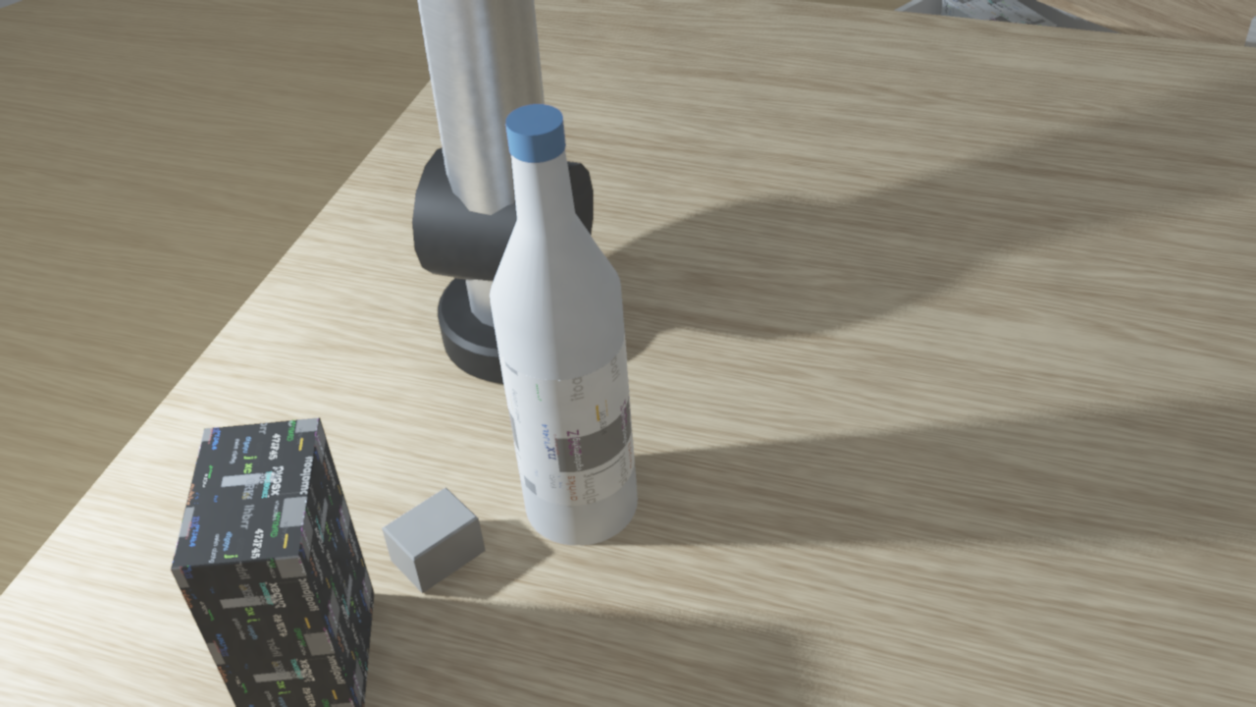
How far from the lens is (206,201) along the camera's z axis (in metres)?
2.317

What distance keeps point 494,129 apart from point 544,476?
0.229m

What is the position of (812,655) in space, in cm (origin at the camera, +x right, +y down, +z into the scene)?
(11.1, 18.1, 77.0)

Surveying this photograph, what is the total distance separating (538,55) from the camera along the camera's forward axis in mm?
842

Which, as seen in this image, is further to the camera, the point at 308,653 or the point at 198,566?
the point at 308,653

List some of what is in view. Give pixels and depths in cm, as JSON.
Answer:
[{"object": "box", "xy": [276, 568], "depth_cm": 64.7}]

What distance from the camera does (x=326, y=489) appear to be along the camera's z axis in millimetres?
714

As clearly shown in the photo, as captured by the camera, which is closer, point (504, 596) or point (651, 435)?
point (504, 596)

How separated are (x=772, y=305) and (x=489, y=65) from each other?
0.318 meters

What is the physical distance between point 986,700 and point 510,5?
0.502 m

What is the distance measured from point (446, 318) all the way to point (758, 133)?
1.263ft

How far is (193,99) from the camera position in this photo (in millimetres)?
2586

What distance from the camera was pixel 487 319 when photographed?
37.56 inches

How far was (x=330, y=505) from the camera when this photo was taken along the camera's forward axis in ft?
2.362

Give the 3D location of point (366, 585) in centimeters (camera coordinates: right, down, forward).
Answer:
(-16.3, 14.4, 79.9)

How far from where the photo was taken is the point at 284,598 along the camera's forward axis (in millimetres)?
663

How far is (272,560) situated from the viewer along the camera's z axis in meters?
0.642

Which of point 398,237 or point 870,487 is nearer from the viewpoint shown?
point 870,487
